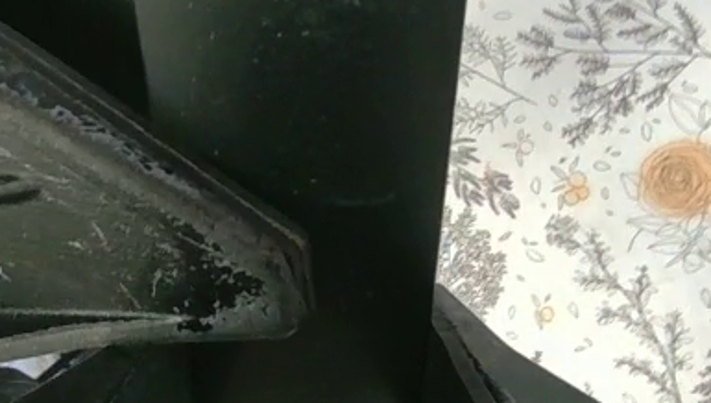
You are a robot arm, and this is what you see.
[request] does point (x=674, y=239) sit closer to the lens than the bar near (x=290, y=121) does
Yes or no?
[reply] No
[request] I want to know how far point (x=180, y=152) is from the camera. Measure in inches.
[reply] Maybe 3.8 inches.
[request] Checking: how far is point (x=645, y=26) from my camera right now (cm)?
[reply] I'd estimate 42.9 centimetres.
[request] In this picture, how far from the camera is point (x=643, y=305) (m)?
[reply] It's about 0.388 metres away.
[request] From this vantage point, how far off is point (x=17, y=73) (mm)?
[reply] 92 millimetres.
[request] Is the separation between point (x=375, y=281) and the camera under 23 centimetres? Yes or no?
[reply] Yes
